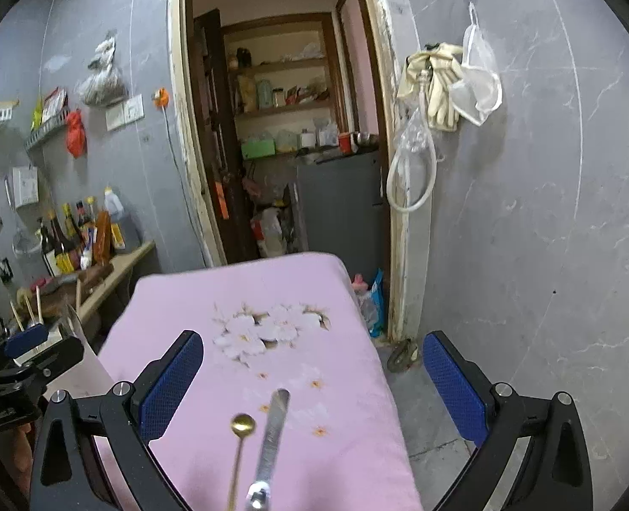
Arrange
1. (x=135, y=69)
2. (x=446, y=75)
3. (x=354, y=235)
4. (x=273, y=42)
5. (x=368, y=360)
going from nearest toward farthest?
(x=368, y=360) < (x=446, y=75) < (x=135, y=69) < (x=354, y=235) < (x=273, y=42)

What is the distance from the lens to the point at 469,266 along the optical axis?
704 mm

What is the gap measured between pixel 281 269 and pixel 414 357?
90.3cm

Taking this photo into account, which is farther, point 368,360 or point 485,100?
point 485,100

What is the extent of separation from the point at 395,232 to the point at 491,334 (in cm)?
53.8

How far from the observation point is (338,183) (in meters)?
1.223

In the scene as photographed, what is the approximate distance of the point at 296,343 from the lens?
358 millimetres

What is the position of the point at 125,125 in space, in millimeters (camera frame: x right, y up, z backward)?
(-667, 466, -657)

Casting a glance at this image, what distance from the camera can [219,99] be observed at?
4.439 feet

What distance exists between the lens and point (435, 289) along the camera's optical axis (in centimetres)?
95.4

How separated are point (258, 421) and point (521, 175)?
0.657m

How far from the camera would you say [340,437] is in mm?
218

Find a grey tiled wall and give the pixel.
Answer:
(542, 226)

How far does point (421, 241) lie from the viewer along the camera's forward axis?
96.4 cm

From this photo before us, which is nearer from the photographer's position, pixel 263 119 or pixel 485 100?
pixel 485 100

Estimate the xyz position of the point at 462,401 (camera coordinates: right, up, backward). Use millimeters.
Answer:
(52, -50, -70)

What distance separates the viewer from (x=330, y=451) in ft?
0.674

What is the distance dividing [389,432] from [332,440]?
0.198 ft
